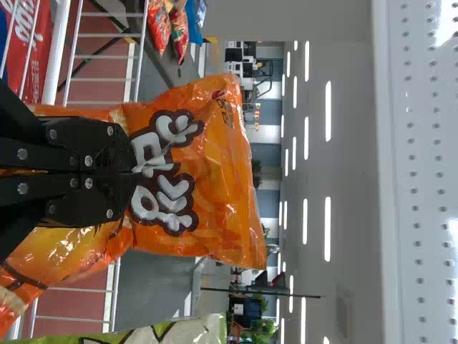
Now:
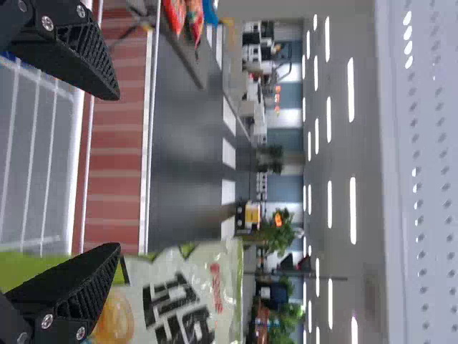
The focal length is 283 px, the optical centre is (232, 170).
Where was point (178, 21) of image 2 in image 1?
[162, 39]
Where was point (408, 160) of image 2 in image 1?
[406, 233]
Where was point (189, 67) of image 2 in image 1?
[171, 85]
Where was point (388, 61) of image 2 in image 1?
[386, 124]
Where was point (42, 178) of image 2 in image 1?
out of view
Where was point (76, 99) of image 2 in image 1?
hidden
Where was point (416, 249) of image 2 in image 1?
[415, 332]
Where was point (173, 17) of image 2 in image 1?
[157, 35]
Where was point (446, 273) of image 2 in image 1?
out of view
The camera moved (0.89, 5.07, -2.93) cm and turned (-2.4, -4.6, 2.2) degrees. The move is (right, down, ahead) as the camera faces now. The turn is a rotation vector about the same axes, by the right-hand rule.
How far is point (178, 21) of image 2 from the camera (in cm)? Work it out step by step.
Same point in image 1: (162, 39)
Lens distortion: small
Without the rotation = (162, 39) rotated by (2.4, 4.6, -2.2) degrees = (179, 29)
Parallax in y = 29 − 21 = 8 px, too small to triangulate
Depth ≈ 111.4 cm
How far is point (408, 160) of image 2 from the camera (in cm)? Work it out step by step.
Same point in image 1: (406, 233)
Lens distortion: small
Without the rotation = (406, 233) rotated by (2.4, 4.6, -2.2) degrees = (440, 216)
Parallax in y = 216 − 160 = 56 px
Pixels from centre = 216 − 170 = 46 px
Depth = (focal length × move down − pixels from centre × move ahead) ÷ parallax = (283 × 5.07 − 46 × (-2.93)) ÷ 56 = (1434.81 − (-134.78)) ÷ 56 = 1569.59 ÷ 56 = 28.0 cm
